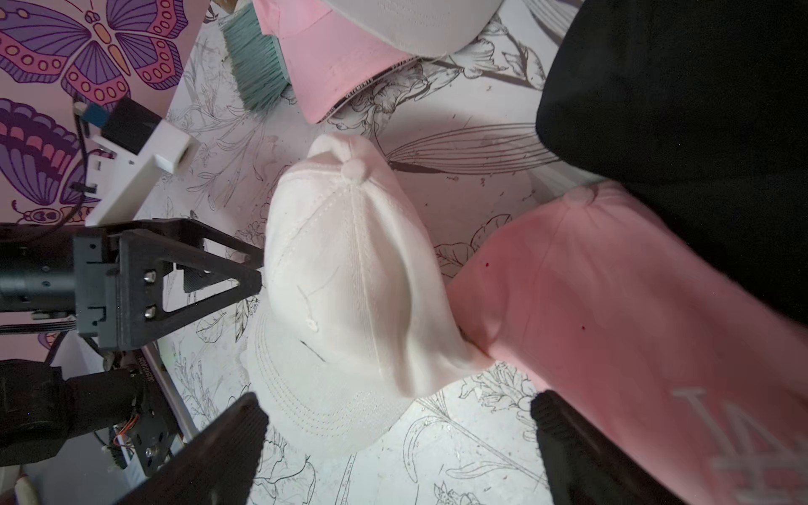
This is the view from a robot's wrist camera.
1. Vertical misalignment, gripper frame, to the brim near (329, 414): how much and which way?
I'd say 14.1 centimeters down.
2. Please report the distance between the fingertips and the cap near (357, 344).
4.1 centimeters away.
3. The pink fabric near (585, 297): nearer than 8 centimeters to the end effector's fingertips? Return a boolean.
false
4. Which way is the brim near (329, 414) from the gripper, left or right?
It's left for the brim near (329, 414).
